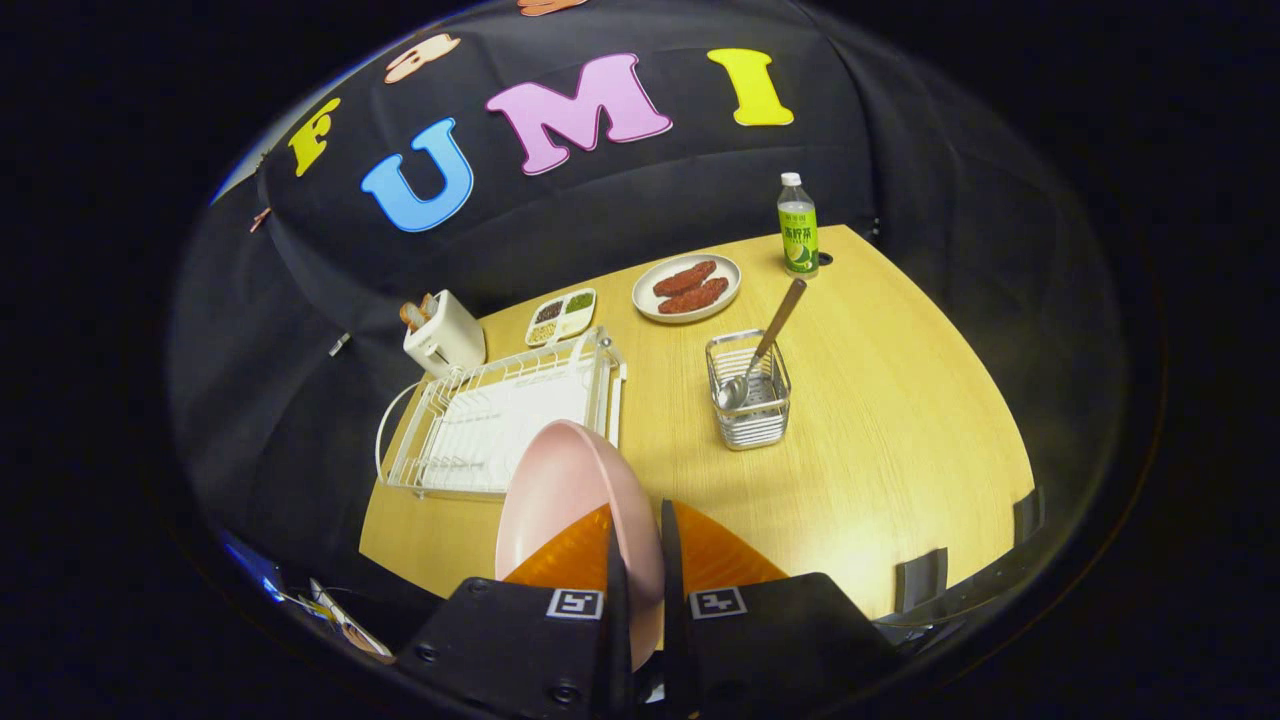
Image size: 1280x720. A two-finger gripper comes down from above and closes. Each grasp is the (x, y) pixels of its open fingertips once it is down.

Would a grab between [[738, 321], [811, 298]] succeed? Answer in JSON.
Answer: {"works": true}

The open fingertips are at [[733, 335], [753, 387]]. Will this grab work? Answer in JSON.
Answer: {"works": true}

